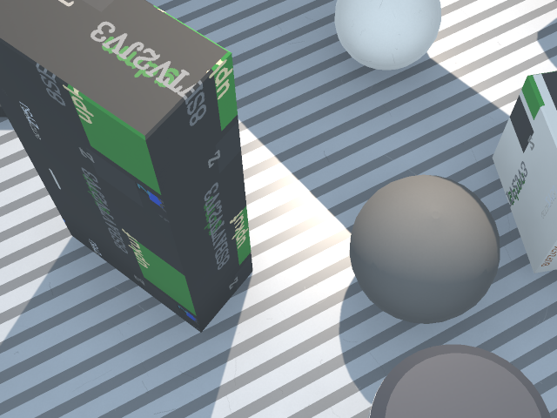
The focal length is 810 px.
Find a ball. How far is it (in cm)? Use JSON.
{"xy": [425, 249], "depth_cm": 33.1}
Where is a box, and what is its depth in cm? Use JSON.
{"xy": [133, 142], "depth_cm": 24.0}
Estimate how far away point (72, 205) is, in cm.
35.3
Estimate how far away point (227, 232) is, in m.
0.333
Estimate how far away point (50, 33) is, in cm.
25.0
